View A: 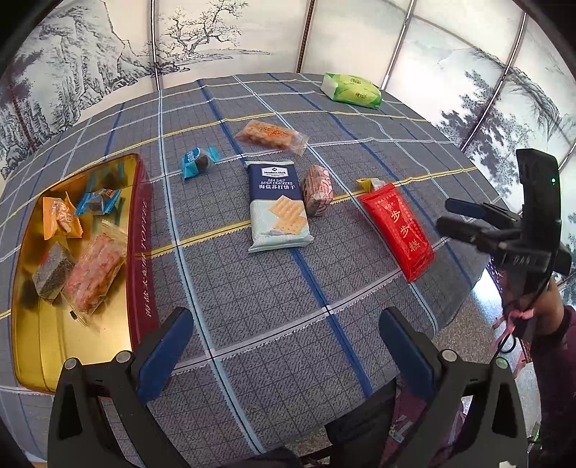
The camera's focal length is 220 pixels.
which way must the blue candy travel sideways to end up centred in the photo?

Right

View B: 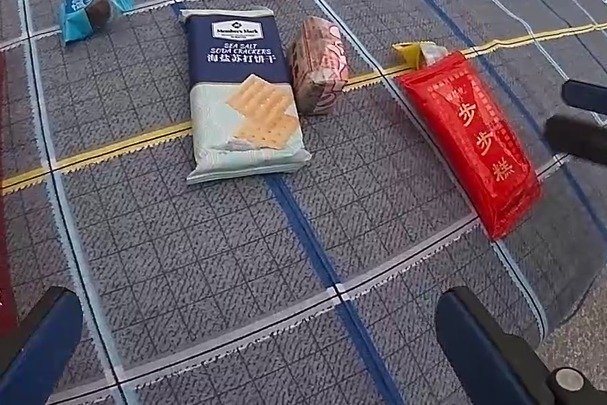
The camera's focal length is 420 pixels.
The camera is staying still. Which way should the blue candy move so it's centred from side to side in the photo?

Right

